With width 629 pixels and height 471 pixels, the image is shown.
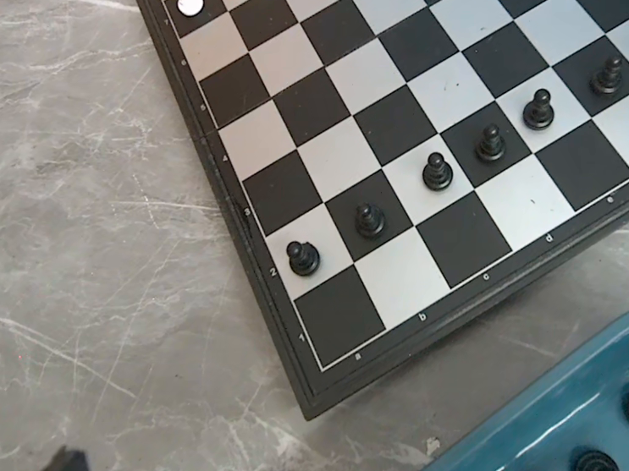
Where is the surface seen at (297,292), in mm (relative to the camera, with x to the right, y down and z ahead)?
(-7, 25, 296)

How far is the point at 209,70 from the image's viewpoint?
1.149 feet

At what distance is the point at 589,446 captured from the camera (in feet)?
0.853

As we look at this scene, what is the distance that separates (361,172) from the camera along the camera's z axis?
1.001 ft

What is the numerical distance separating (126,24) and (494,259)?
11.78 inches

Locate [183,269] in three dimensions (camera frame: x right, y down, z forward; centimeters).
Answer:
(-7.3, 1.6, 34.0)

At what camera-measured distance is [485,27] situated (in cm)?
31.0

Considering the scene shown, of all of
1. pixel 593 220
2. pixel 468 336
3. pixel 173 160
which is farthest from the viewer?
pixel 173 160

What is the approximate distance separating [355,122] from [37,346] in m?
0.215

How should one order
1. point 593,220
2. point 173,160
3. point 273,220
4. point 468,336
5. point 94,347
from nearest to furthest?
point 593,220 < point 468,336 < point 273,220 < point 94,347 < point 173,160

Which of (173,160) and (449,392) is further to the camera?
(173,160)

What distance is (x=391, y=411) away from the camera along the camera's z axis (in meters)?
0.289

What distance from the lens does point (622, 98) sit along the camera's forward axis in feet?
0.913

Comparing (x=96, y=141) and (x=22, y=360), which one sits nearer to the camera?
(x=22, y=360)

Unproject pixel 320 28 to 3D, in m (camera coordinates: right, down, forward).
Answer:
(0.004, -0.120, 0.339)

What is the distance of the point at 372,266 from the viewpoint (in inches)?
11.41

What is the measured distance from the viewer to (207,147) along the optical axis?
334mm

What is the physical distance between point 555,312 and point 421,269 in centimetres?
7.0

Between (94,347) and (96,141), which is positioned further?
(96,141)

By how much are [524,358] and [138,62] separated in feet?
0.989

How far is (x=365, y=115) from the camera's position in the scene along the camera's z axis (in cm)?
31.4

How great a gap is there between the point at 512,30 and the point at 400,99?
2.95 inches

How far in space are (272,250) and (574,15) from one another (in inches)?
8.20
